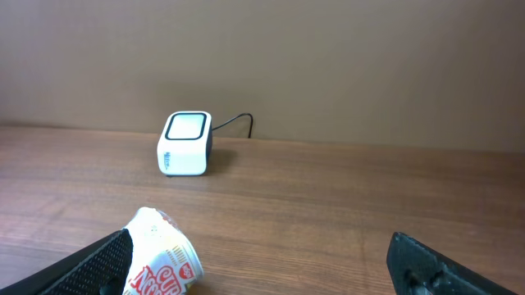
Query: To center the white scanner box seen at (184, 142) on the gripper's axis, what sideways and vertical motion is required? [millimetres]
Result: left by 139, then down by 122
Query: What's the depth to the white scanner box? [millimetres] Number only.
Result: 482
